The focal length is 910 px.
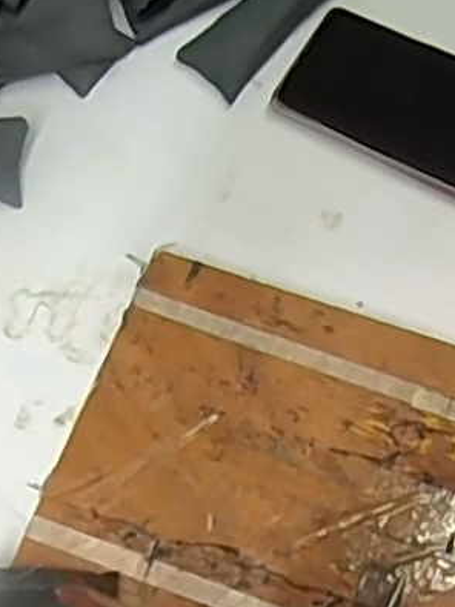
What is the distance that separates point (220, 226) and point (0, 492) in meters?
0.159

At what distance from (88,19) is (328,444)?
24.8 centimetres

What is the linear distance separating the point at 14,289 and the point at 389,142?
0.198m

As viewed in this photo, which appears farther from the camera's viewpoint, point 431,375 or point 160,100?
point 160,100

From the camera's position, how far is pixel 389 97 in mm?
466

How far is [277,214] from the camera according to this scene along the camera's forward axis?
456 mm

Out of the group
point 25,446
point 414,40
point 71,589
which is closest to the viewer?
point 71,589

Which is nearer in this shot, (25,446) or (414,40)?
(25,446)

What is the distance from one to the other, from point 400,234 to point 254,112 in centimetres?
10.1

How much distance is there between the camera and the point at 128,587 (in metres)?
0.376

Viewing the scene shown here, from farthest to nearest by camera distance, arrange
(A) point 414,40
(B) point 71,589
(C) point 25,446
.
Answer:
(A) point 414,40 → (C) point 25,446 → (B) point 71,589

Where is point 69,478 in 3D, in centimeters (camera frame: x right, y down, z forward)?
(-6.6, 7.3, 39.5)

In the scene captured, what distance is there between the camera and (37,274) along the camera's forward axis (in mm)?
447

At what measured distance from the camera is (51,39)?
469 mm

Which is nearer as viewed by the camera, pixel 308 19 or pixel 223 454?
pixel 223 454

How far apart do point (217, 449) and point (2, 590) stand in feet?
0.328

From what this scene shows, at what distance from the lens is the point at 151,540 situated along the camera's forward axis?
38.3 cm

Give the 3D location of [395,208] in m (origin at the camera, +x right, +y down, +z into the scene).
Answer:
(0.085, -0.048, 0.452)

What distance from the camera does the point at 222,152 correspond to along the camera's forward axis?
47.1cm

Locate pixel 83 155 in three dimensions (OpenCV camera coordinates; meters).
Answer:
(-0.074, -0.077, 0.473)

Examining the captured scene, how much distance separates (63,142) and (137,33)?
0.075m

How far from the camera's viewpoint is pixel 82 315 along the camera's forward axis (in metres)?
0.439

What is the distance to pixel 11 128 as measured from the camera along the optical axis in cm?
45.7
